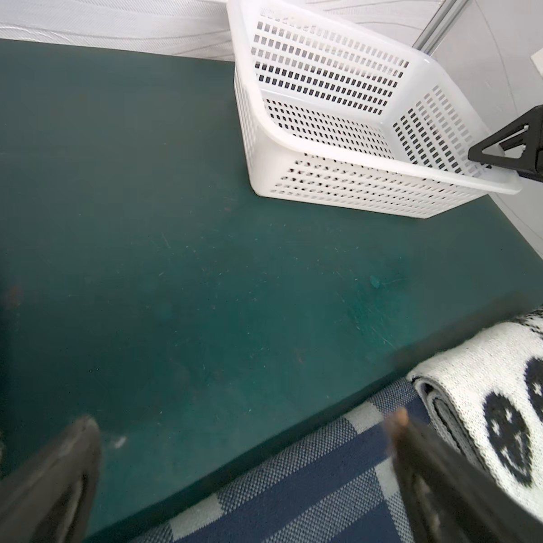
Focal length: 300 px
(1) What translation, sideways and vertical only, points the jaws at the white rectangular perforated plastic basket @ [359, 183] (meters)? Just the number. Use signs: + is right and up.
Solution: (0.118, 0.014)
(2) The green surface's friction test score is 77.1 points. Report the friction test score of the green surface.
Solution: The green surface's friction test score is 77.1 points.
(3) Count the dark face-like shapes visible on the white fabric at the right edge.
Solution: Two
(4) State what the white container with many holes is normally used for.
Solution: Holding and organizing items
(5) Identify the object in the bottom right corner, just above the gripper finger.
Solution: It is a folded white cloth with a black pattern, like a towel or blanket.
